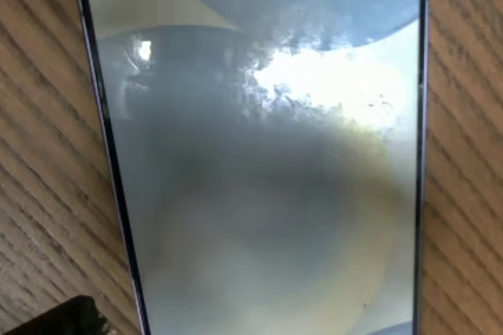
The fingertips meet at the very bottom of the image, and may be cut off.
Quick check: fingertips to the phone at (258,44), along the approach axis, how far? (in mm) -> 38
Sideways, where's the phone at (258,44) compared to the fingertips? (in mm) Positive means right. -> -12
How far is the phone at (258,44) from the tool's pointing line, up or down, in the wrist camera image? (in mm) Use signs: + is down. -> -51
